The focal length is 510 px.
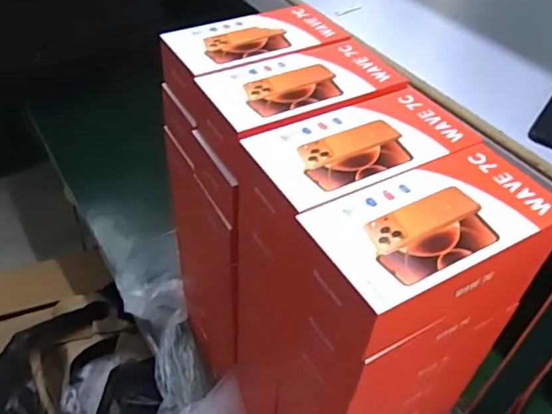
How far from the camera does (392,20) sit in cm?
82.4

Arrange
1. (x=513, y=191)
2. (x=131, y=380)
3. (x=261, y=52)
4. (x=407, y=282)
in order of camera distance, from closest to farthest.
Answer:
(x=407, y=282), (x=513, y=191), (x=261, y=52), (x=131, y=380)

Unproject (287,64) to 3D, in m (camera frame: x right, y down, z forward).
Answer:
(0.011, -0.138, 0.498)

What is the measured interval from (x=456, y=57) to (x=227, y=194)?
1.560 ft

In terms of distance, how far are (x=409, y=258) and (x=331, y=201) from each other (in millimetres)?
67

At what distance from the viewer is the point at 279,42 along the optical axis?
0.522m

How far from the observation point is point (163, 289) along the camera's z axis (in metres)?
0.818

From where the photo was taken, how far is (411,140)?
0.416 meters

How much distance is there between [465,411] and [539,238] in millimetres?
522

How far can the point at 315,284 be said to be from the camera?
35.7 centimetres

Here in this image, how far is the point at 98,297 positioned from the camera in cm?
123.6

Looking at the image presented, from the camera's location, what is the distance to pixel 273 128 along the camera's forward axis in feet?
1.382

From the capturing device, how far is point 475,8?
44.18 inches

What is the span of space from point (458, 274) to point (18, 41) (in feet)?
4.297

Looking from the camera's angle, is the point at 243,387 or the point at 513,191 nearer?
the point at 513,191

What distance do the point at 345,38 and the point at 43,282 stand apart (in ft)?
3.641

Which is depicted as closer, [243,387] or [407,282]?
[407,282]

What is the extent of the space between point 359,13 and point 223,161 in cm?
48.0

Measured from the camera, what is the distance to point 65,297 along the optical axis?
4.283 feet

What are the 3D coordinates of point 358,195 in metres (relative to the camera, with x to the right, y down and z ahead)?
(0.059, -0.008, 0.369)

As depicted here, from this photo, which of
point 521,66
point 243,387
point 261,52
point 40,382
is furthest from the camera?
point 40,382

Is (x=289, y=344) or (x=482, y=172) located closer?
(x=482, y=172)

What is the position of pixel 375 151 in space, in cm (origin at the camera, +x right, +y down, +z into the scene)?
(7.8, -4.4, 40.3)
